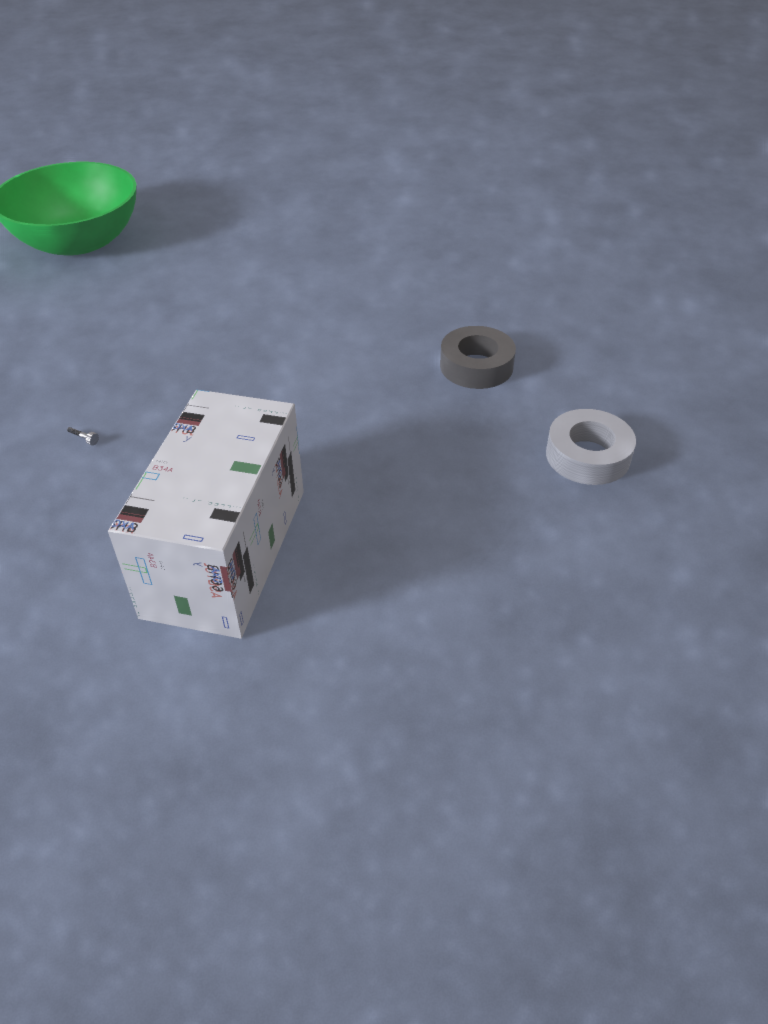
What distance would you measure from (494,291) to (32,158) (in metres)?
0.574

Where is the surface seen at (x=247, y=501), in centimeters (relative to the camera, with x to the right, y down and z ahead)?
(-7.5, -0.6, 46.8)

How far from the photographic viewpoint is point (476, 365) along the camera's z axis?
0.654 metres

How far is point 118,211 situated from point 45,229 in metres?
0.067

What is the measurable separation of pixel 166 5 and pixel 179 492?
4.020 ft

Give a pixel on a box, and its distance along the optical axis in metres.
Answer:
(211, 513), 0.461 metres

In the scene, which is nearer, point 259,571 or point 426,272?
point 259,571

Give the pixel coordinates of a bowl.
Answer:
(66,204)

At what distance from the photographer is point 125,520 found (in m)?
0.457

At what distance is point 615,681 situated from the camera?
477 mm

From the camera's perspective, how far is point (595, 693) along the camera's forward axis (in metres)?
0.472

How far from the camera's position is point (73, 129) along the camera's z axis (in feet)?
3.347

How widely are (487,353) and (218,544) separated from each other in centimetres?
33.3

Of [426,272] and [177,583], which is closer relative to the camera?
[177,583]

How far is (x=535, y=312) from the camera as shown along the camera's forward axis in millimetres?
739

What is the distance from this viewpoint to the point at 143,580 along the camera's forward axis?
1.569ft

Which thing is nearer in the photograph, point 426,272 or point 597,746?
point 597,746

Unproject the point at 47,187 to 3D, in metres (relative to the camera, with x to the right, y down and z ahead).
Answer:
(-0.334, -0.322, 0.841)

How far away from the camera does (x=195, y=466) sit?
487 mm
